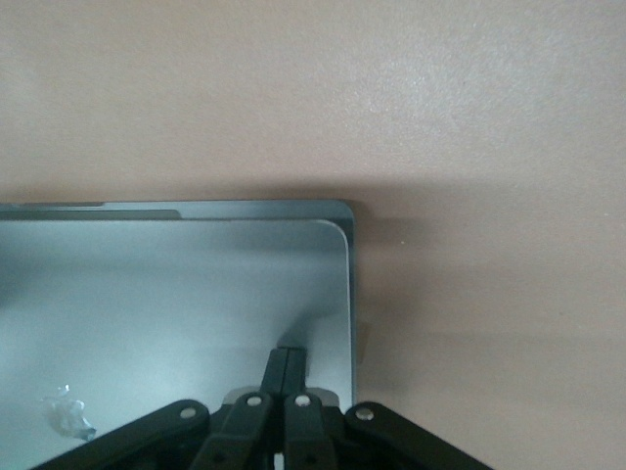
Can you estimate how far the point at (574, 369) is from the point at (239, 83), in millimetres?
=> Approx. 205 mm.
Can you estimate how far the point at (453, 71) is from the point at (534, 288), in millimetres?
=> Approx. 102 mm.
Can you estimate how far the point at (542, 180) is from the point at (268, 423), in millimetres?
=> Approx. 145 mm.
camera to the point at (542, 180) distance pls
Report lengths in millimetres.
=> Approx. 160 mm.
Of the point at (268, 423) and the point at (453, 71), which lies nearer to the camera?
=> The point at (268, 423).
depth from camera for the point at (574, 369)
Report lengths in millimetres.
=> Approx. 175 mm.
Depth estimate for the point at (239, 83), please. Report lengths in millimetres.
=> Approx. 172 mm.
